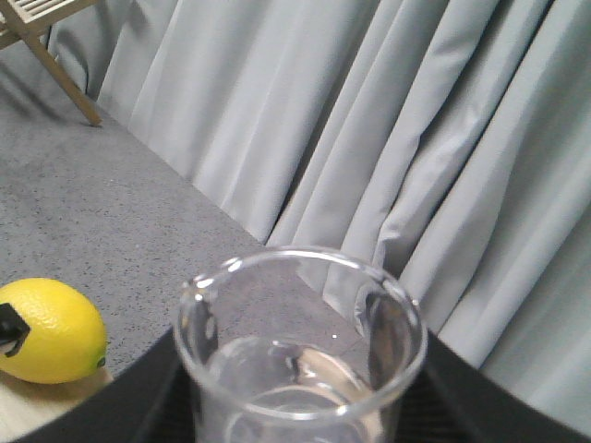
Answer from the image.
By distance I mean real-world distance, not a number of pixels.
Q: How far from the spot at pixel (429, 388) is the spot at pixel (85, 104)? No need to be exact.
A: ~801 millimeters.
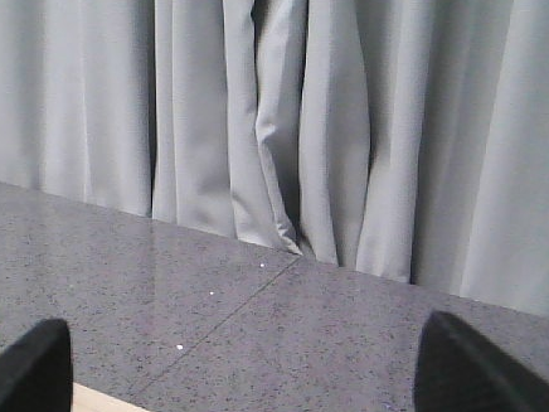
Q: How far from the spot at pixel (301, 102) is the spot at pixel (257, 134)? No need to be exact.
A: ~56 millimeters.
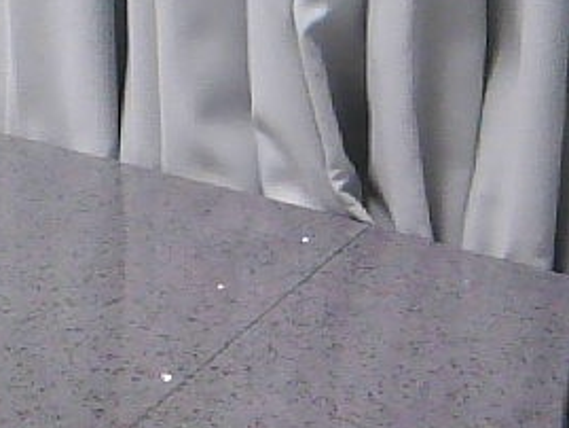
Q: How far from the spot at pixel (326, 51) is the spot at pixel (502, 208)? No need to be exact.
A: ~146 millimeters.
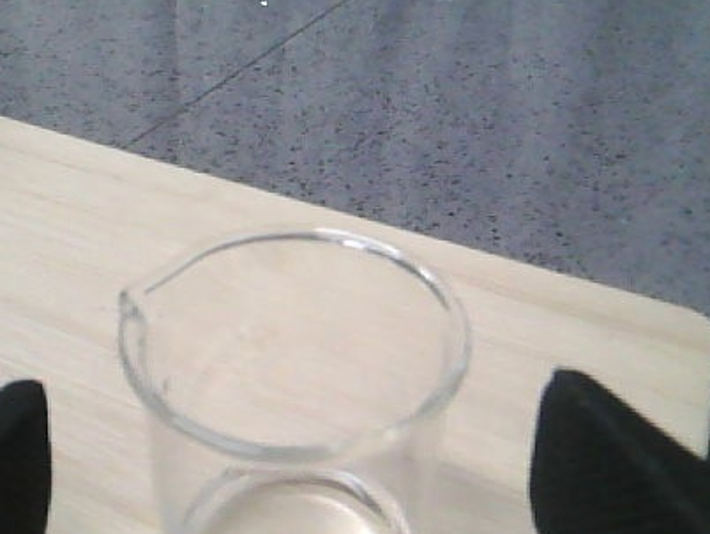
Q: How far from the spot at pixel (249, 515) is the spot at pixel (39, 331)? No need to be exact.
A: ~79 millimeters.
